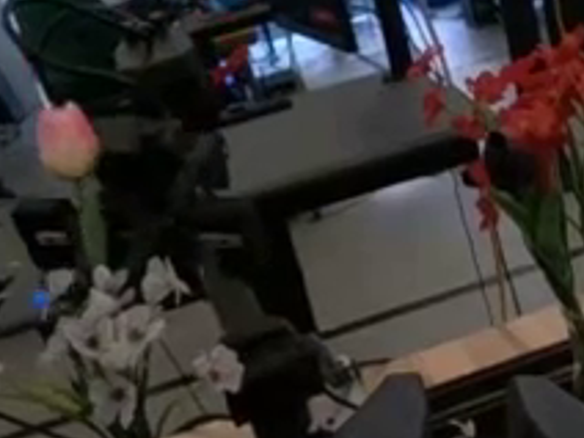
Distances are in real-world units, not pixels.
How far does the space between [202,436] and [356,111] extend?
777 mm

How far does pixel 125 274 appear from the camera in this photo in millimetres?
620

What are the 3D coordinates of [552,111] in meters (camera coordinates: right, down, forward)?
(0.179, -0.074, 0.606)

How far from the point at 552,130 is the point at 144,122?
28.6cm

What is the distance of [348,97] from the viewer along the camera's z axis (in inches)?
66.08

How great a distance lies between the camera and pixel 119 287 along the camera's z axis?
1.984ft

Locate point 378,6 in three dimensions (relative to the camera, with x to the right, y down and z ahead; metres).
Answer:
(0.159, -0.378, 1.617)

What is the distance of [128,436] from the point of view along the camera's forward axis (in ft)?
2.059

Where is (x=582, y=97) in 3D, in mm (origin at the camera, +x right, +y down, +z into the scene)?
(201, -84, 606)

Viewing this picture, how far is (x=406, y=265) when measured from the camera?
11.015 ft

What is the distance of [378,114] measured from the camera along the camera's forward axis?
148.5 cm

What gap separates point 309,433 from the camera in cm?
79.9

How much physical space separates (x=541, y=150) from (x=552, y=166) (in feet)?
0.065

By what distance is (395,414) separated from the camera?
0.091 m

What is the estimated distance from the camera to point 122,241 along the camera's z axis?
661mm
